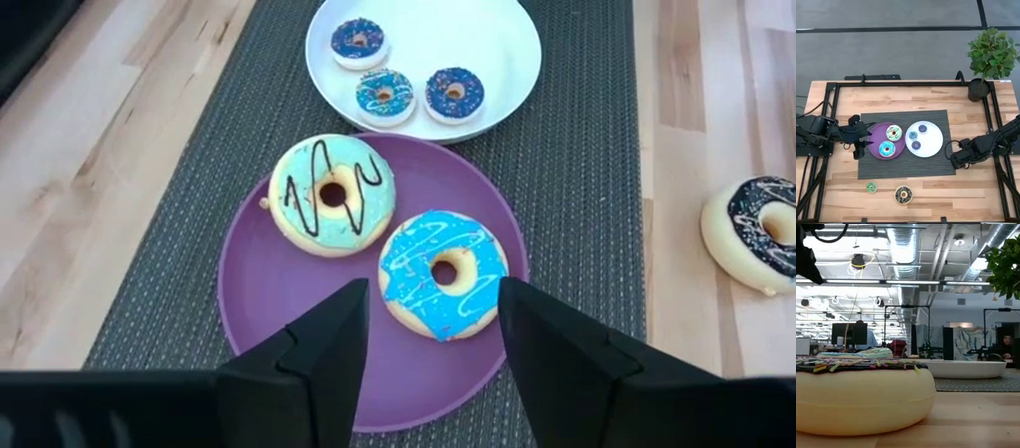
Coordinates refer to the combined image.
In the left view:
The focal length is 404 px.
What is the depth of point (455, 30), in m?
0.369
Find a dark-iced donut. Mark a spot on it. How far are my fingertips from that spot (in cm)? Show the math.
Where the fingertips would meet: pixel (438, 298), depth ≈ 11.0 cm
Dark-iced donut: pixel (760, 233), depth ≈ 26.5 cm
Forward = object depth - fingertip depth = 26.5 - 11.0 = 15.5 cm
Right of the fingertips ≈ 22.9 cm
Down from the fingertips ≈ -1.6 cm
Straight-line distance = sqrt(forward^2 + right^2 + down^2) = sqrt(15.5^2 + 22.9^2 + (-1.6)^2) = 27.7 cm
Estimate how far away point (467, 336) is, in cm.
24.0
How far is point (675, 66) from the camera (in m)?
0.361
